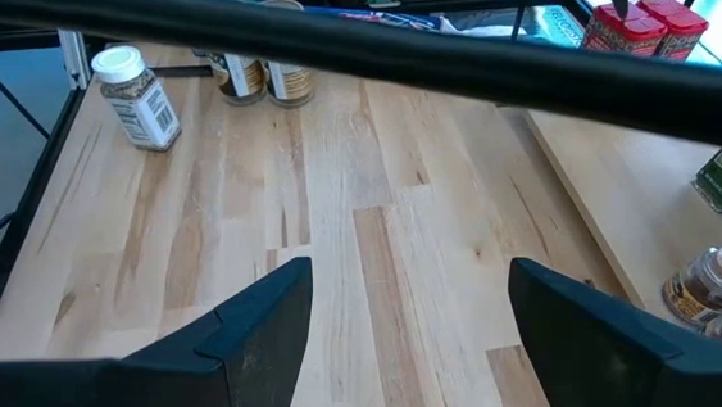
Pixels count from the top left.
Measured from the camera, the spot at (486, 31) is 62 cm away.
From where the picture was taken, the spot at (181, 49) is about 60 cm away.
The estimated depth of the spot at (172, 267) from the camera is 39 cm.
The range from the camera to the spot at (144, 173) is 46 cm.
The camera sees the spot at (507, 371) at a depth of 32 cm.
